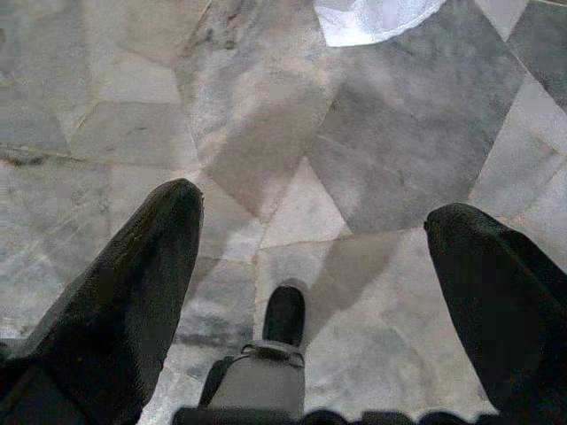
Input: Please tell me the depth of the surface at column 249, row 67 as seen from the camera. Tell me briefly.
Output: Measured from the camera, the surface at column 249, row 67 is 69.0 cm away.
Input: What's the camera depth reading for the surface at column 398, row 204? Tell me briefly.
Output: The z-distance from the camera to the surface at column 398, row 204 is 65.7 cm.
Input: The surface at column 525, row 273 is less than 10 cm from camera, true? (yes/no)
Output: Yes
